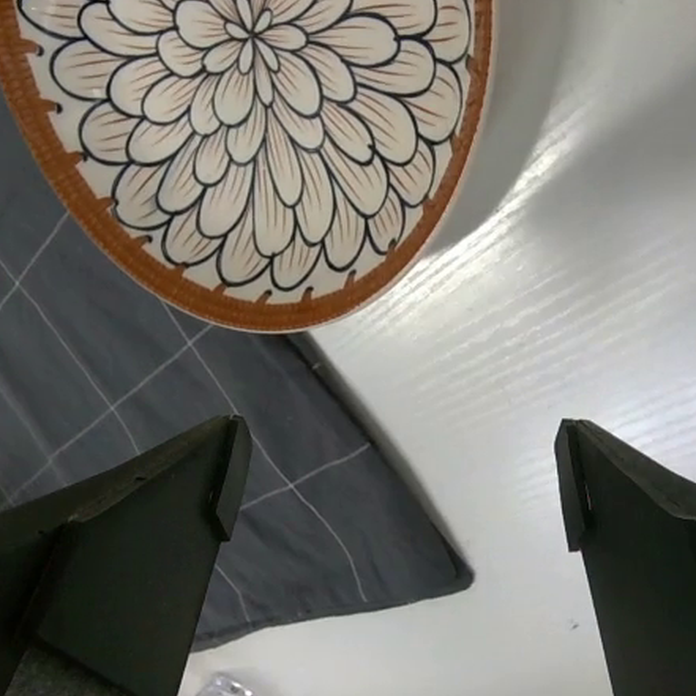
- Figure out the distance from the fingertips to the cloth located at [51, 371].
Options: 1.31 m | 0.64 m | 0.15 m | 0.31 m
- 0.31 m
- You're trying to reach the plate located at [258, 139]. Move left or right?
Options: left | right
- left
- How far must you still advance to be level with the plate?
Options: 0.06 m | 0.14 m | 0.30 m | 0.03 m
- 0.14 m
